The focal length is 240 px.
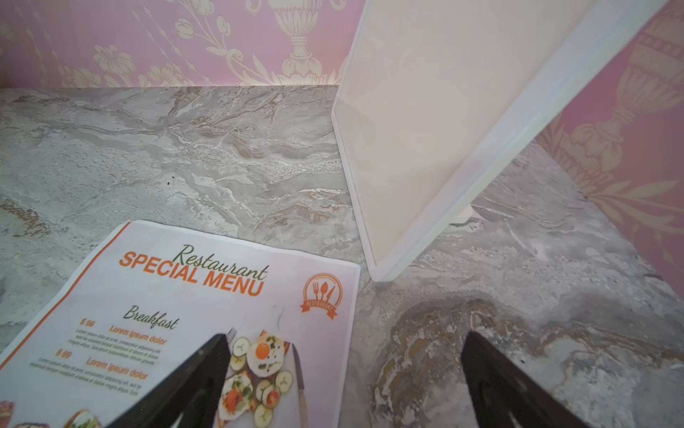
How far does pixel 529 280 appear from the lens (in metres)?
0.192

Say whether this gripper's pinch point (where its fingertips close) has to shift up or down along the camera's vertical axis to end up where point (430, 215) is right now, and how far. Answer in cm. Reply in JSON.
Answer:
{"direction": "up", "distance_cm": 4.8}

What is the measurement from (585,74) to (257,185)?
0.787ft

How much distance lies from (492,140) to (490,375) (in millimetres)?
85

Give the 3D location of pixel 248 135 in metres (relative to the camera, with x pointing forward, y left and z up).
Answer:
(0.301, 0.119, 0.087)

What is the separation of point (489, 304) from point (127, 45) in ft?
1.763

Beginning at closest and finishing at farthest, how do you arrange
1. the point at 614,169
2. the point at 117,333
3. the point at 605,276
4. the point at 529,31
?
the point at 529,31, the point at 117,333, the point at 605,276, the point at 614,169

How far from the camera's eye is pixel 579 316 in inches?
6.93

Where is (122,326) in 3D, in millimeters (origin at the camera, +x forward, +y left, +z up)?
(163, 150, -74)

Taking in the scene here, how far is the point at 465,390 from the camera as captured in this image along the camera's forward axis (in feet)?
0.481

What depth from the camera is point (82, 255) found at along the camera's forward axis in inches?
7.65

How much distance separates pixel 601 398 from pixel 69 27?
65.5 centimetres

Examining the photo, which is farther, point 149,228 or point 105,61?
point 105,61

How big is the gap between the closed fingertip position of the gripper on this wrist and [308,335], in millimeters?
77

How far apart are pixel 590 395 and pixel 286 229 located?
0.760 feet

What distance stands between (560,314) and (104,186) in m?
0.417

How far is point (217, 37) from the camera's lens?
0.350 meters

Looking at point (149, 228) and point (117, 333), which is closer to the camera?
point (117, 333)

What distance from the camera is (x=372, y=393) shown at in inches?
5.68

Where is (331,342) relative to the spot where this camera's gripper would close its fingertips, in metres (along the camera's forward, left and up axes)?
(0.065, 0.008, -0.032)

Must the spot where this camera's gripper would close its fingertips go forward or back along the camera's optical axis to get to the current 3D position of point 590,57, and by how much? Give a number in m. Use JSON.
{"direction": "back", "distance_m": 0.018}

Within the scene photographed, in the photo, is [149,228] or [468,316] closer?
[468,316]

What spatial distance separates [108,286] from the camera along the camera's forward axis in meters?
0.179

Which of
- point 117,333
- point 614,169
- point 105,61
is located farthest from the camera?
point 105,61

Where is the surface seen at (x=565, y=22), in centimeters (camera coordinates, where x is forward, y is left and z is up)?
(8.3, -7.7, 6.0)

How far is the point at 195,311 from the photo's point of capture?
0.170 meters

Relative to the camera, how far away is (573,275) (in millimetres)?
196
